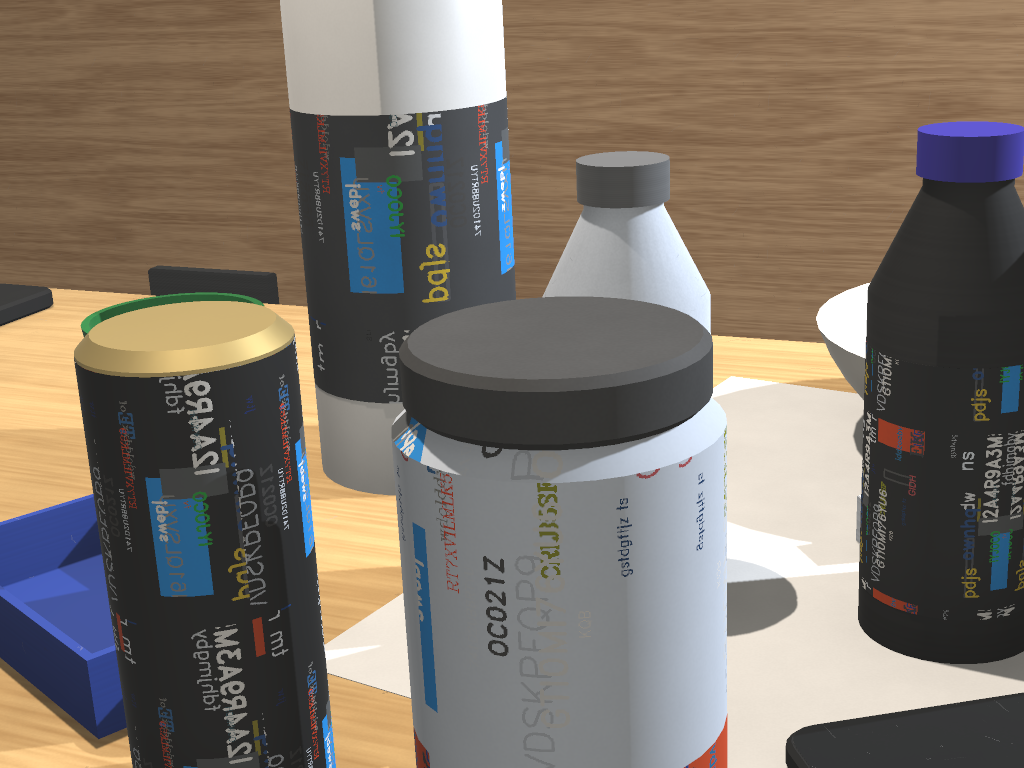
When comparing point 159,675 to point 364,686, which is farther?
point 364,686

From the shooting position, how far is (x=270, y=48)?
3.208 m

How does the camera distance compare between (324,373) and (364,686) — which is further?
(324,373)

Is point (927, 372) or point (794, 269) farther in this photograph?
point (794, 269)

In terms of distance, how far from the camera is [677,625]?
1.014 feet

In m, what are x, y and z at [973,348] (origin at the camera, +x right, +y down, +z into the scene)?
(0.132, -0.010, 0.419)

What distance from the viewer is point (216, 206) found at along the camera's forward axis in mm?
3383

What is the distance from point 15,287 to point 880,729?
695mm

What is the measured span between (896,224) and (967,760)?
8.370 feet

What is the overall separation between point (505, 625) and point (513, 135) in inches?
110.87

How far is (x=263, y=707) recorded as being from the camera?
36.5cm

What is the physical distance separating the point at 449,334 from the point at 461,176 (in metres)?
0.256

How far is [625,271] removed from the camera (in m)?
0.459

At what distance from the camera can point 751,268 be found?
9.710 ft

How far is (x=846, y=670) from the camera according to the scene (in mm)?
450

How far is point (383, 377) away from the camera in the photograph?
0.587 meters

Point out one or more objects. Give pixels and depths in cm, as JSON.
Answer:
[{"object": "jar", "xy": [563, 536], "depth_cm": 29.4}]

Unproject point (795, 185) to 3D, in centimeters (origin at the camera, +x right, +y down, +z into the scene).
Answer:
(55.5, -38.9, 287.6)
